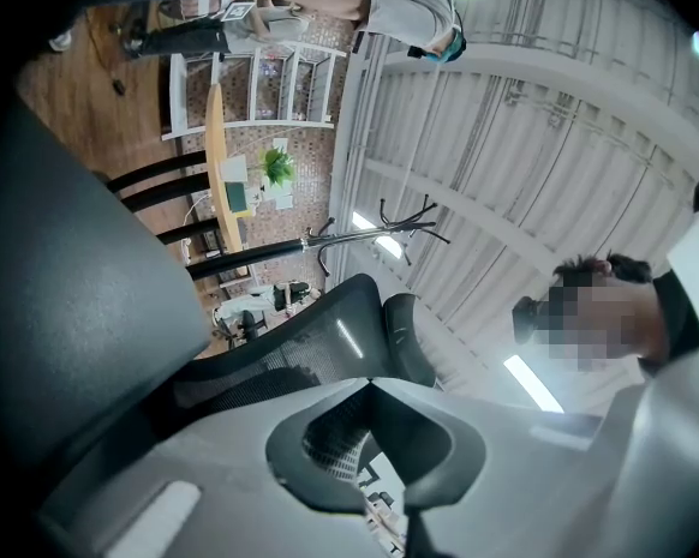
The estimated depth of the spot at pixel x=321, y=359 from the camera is 0.346 metres.
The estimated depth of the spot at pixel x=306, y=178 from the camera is 2.846 metres.
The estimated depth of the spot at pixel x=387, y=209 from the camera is 2.701 metres.
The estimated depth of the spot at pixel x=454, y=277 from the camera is 2.129 metres.
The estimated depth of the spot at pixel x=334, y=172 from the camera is 2.915 metres.
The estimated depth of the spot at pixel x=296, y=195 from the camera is 2.950 metres.
